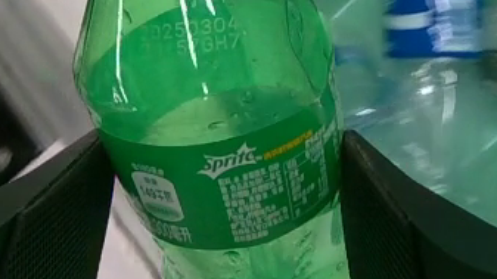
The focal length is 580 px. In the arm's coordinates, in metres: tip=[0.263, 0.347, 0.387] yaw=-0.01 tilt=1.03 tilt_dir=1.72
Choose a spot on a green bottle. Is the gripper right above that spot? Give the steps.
Green bottle: at (204, 78)
Spot straight below the gripper: (228, 138)
Gap right in the image ≈ 0.009 m, after correcting for the viewing angle (in raw pixels, the point is left of the landing spot)
Gap up in the image ≈ 0.010 m
Image right, in the arm's axes = (cos(yaw), sin(yaw)) = (cos(-0.01), sin(-0.01)) = (1.000, -0.010)
Image up, in the arm's axes = (-sin(yaw), cos(yaw)) = (0.010, 1.000)
Move = gap right × image right + gap up × image up = 0.009 × (1.000, -0.010) + 0.010 × (0.010, 1.000) = (0.009, 0.010) m
Target = tip + move = (0.263, 0.347) + (0.009, 0.010) = (0.272, 0.357) m
Length of the move = √(0.009² + 0.010²) = 0.013 m
Lined up (within 0.02 m)? 0.013 < 0.02, so yes
